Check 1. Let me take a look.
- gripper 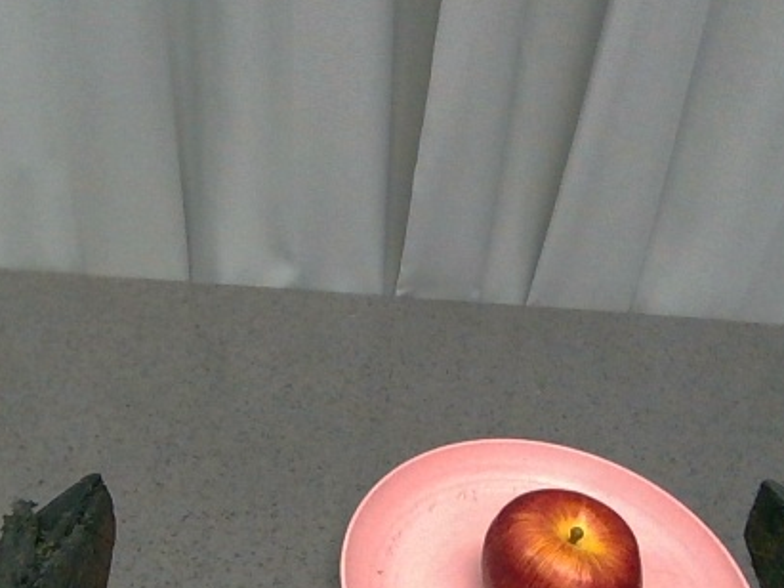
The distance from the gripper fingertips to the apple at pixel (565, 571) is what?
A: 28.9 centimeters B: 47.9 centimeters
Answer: A
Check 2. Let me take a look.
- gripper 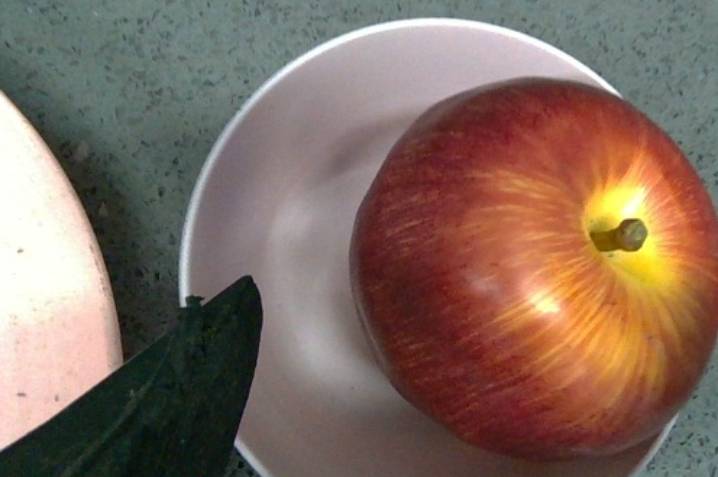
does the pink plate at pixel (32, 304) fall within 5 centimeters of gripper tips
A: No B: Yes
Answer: A
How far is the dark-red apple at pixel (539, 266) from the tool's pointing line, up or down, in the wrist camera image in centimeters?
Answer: 0.9 centimeters up.
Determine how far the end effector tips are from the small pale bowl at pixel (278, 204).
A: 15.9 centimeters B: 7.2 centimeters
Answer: B
